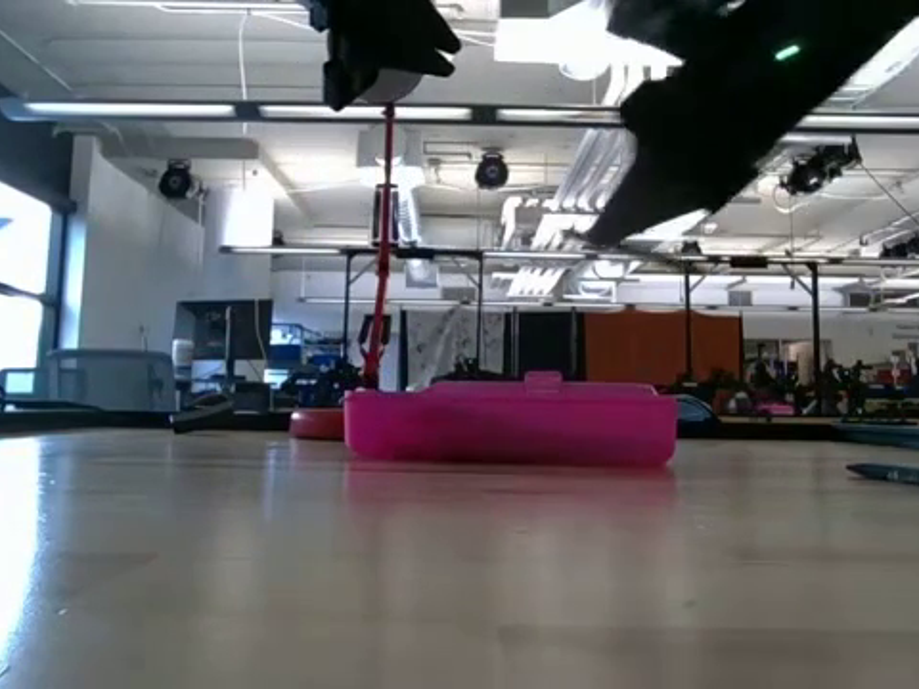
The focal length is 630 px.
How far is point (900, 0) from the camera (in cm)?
26.2
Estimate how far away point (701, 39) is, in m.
0.296
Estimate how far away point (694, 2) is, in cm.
28.6
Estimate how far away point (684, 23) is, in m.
0.291
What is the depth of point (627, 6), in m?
0.292
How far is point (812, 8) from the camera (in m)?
0.273
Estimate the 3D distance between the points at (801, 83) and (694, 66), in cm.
4.8
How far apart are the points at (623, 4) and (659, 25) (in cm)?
3.2
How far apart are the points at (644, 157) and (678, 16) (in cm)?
6.9
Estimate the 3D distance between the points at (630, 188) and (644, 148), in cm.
2.5
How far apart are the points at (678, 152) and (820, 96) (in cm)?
9.5
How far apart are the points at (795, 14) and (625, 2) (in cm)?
7.4
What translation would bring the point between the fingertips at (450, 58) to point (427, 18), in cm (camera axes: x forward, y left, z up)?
-2.0, 1.5, 1.8
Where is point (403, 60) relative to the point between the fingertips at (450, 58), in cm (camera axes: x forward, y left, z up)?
0.8, 3.4, 0.2
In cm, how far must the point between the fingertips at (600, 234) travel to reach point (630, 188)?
3.9
